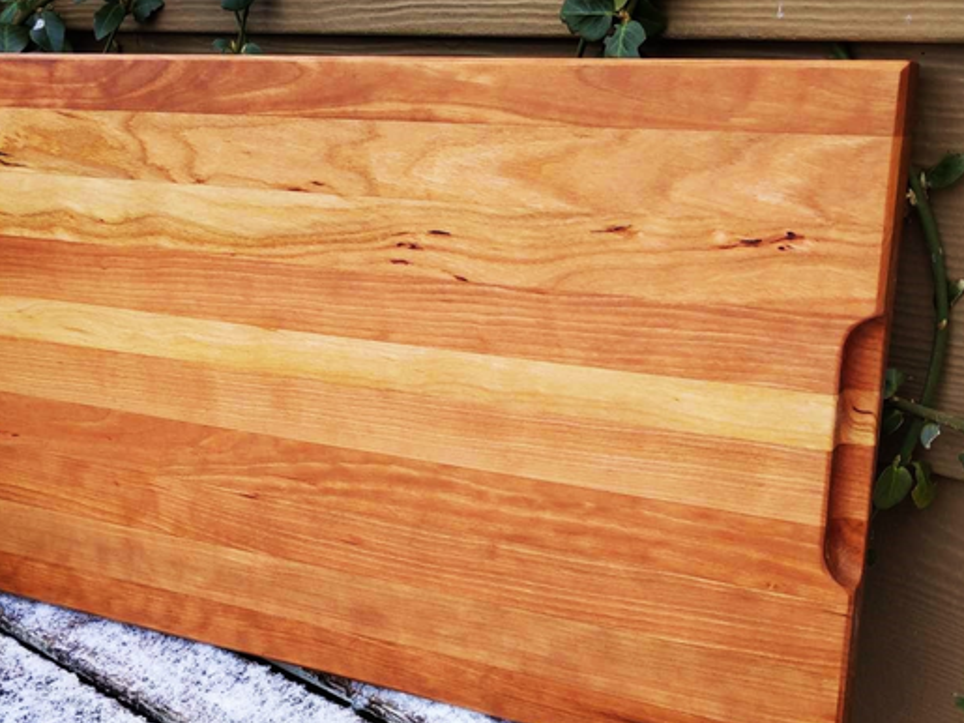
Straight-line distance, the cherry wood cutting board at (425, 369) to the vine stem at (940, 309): 25 cm.
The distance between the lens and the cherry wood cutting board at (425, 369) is 88 cm.
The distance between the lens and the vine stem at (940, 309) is 87 cm.
